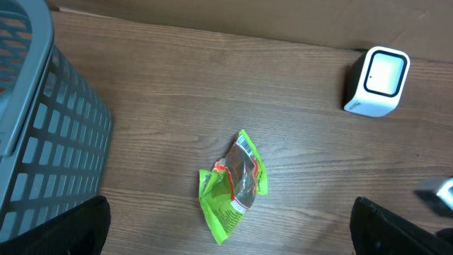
### remaining end effector advance to the grey basket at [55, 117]? Answer in millimeters. No need to be exact.
180 mm

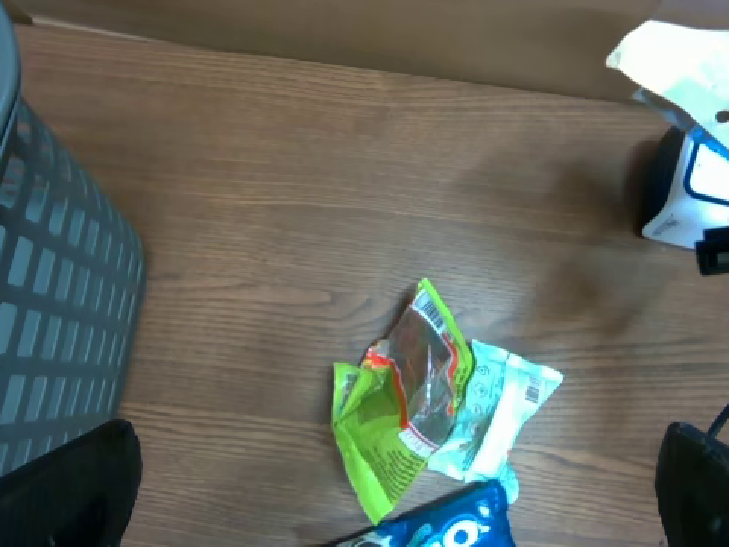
### remaining end effector advance to the green packet? Answer in millimeters. No need to be exact.
252 mm

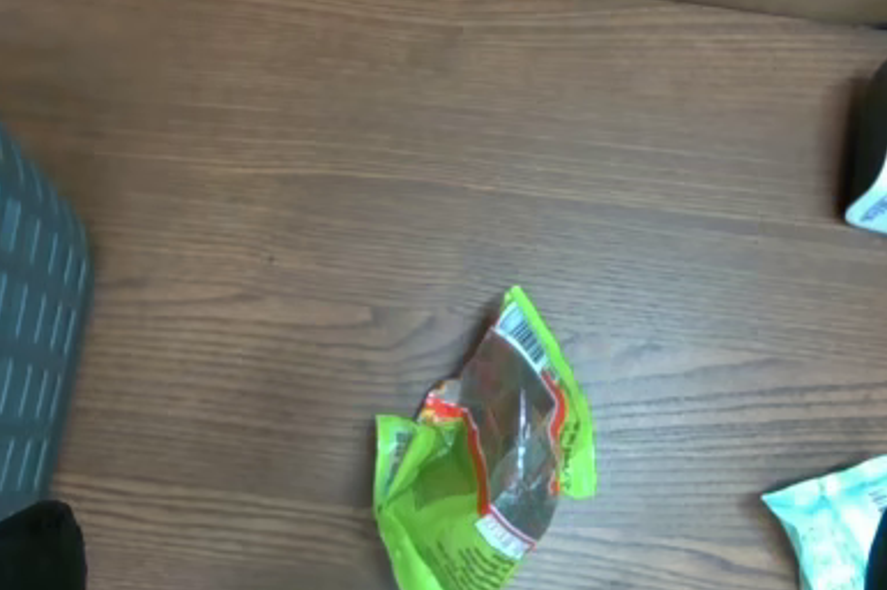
### remaining end effector advance to the green packet? Answer in millimeters. No need to be exact.
252 mm

